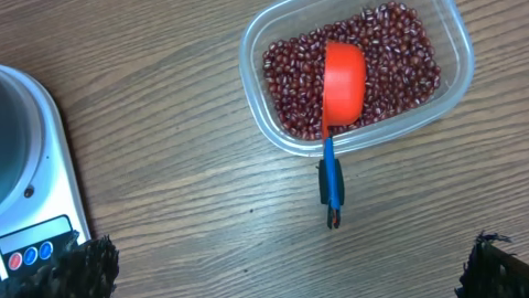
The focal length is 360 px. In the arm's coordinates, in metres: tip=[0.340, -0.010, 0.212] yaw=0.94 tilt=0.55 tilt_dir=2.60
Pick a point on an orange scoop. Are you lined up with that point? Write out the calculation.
Orange scoop: at (345, 65)
Going straight down, the gripper lands at: (308, 198)
Gap right in the image ≈ 0.027 m
Gap up in the image ≈ 0.097 m
Image right, in the arm's axes = (cos(yaw), sin(yaw)) = (cos(0.94), sin(0.94)) = (0.590, 0.808)
Image up, in the arm's axes = (-sin(yaw), cos(yaw)) = (-0.808, 0.590)
Move = gap right × image right + gap up × image up = 0.027 × (0.590, 0.808) + 0.097 × (-0.808, 0.590) = (-0.062, 0.079) m
New position = tip + move = (0.340, -0.010) + (-0.062, 0.079) = (0.278, 0.069) m
Distance to move = √((-0.062)² + 0.079²) = 0.100 m
Lined up (within 0.02 m)? 0.100 ≥ 0.02, so no
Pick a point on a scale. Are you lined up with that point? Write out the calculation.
Scale: at (2, 249)
Going straight down, the gripper lands at: (308, 198)
Gap right in the image ≈ -0.263 m
Gap up in the image ≈ -0.046 m
Image right, in the arm's axes = (cos(yaw), sin(yaw)) = (cos(0.94), sin(0.94)) = (0.590, 0.808)
Image up, in the arm's axes = (-sin(yaw), cos(yaw)) = (-0.808, 0.590)
Move = gap right × image right + gap up × image up = -0.263 × (0.590, 0.808) + (-0.046) × (-0.808, 0.590) = (-0.118, -0.240) m
New position = tip + move = (0.340, -0.010) + (-0.118, -0.240) = (0.222, -0.250) m
Distance to move = √((-0.118)² + (-0.240)²) = 0.267 m
Lined up (within 0.02 m)? 0.267 ≥ 0.02, so no
